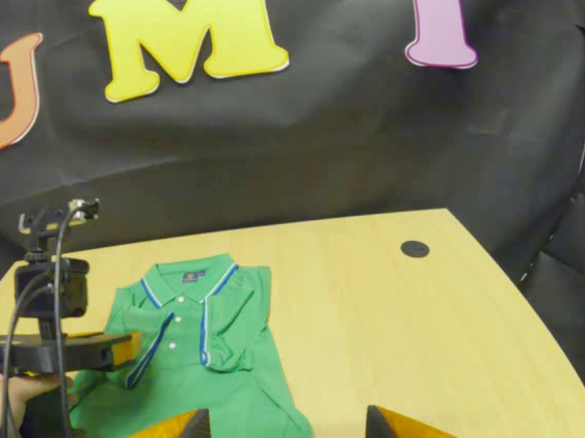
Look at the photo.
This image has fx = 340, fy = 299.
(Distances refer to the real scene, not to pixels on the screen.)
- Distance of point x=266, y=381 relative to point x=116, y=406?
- Roughly 20.2 cm in a straight line.
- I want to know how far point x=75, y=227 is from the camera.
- Somewhere near 66.4 cm.
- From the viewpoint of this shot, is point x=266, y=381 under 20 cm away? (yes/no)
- no
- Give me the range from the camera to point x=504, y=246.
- Point x=504, y=246 sits about 78.6 cm away.
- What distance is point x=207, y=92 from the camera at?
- 55.5 cm, roughly.
